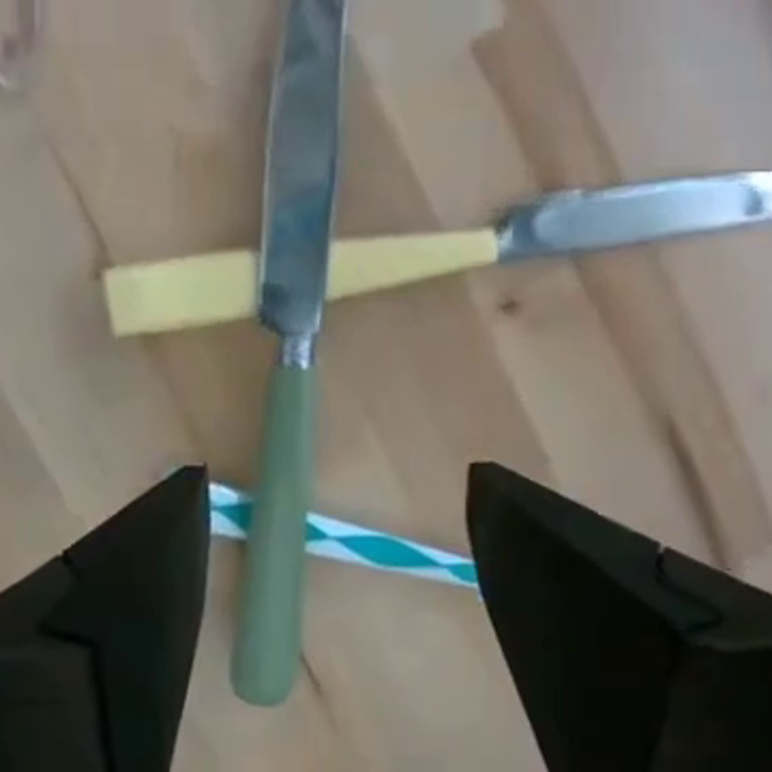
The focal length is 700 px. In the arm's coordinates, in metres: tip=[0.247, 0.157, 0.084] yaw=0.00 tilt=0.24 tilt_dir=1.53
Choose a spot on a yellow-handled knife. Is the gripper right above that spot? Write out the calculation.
Yellow-handled knife: at (387, 262)
Spot straight below the gripper: (320, 405)
Gap right in the picture ≈ 0.018 m
Gap up in the picture ≈ 0.041 m
Picture right, in the arm's axes = (cos(yaw), sin(yaw)) = (cos(0.00), sin(0.00)) = (1.000, 0.000)
Picture up, in the arm's axes = (-sin(yaw), cos(yaw)) = (0.000, 1.000)
Move = gap right · picture right + gap up · picture up = 0.018 · (1.000, 0.000) + 0.041 · (0.000, 1.000) = (0.018, 0.041) m
Goal = tip + move = (0.247, 0.157) + (0.018, 0.041) = (0.265, 0.198) m
Distance to move = √(0.018² + 0.041²) = 0.045 m
Lined up (within 0.02 m)? 0.045 ≥ 0.02, so no
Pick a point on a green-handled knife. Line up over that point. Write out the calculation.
Green-handled knife: at (284, 464)
Spot straight below the gripper: (320, 405)
Gap right in the picture ≈ -0.011 m
Gap up in the picture ≈ -0.016 m
Picture right, in the arm's axes = (cos(yaw), sin(yaw)) = (cos(0.00), sin(0.00)) = (1.000, 0.000)
Picture up, in the arm's axes = (-sin(yaw), cos(yaw)) = (0.000, 1.000)
Move = gap right · picture right + gap up · picture up = -0.011 · (1.000, 0.000) + (-0.016) · (0.000, 1.000) = (-0.011, -0.016) m
Goal = tip + move = (0.247, 0.157) + (-0.011, -0.016) = (0.236, 0.141) m
Distance to move = √((-0.011)² + (-0.016)²) = 0.019 m
Lined up already (within 0.02 m)? 0.019 < 0.02, so yes
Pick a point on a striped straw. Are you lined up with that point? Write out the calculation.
Striped straw: at (342, 543)
Spot straight below the gripper: (320, 405)
Gap right in the picture ≈ 0.006 m
Gap up in the picture ≈ -0.041 m
Picture right, in the arm's axes = (cos(yaw), sin(yaw)) = (cos(0.00), sin(0.00)) = (1.000, 0.000)
Picture up, in the arm's axes = (-sin(yaw), cos(yaw)) = (0.000, 1.000)
Move = gap right · picture right + gap up · picture up = 0.006 · (1.000, 0.000) + (-0.041) · (0.000, 1.000) = (0.006, -0.041) m
Goal = tip + move = (0.247, 0.157) + (0.006, -0.041) = (0.253, 0.116) m
Distance to move = √(0.006² + (-0.041)²) = 0.041 m
Lined up (within 0.02 m)? 0.041 ≥ 0.02, so no
